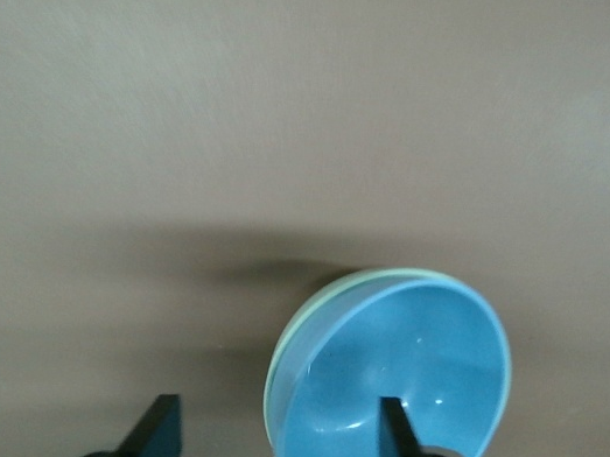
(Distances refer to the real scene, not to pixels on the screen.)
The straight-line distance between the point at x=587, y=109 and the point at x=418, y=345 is 18.1 centimeters.
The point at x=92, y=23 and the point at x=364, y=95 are 14.3 centimeters apart.
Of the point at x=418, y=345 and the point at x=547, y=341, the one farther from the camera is the point at x=547, y=341.
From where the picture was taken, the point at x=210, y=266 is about 25.5 centimeters away.
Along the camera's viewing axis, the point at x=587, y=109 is 28.1 centimeters out.
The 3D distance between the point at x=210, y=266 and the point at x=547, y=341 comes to 23.3 centimeters.
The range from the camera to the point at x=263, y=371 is 27.1 centimeters.
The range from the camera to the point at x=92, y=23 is 22.5 centimeters.
